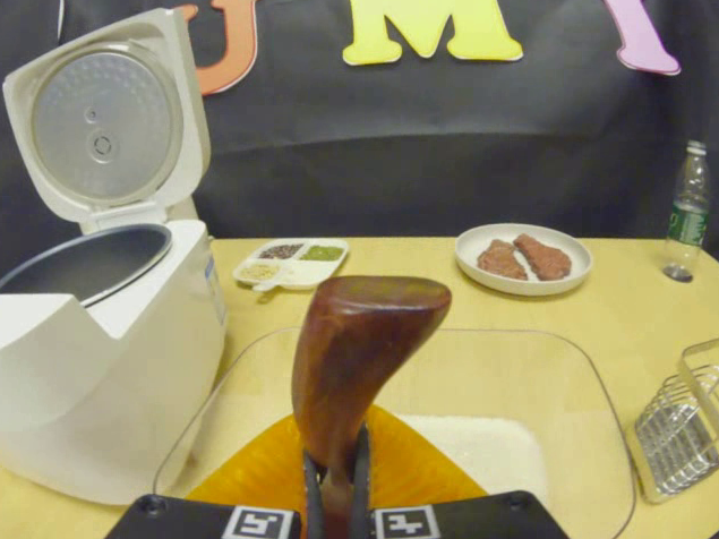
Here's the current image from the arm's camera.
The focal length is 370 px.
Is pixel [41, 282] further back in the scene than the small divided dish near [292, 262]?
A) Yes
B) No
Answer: B) No
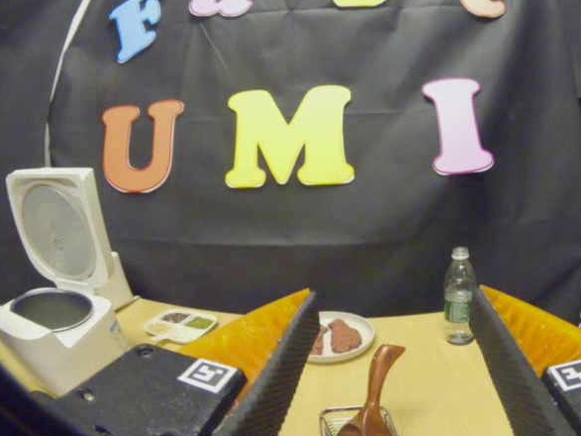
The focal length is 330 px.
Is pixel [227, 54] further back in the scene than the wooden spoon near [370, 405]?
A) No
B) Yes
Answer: B) Yes
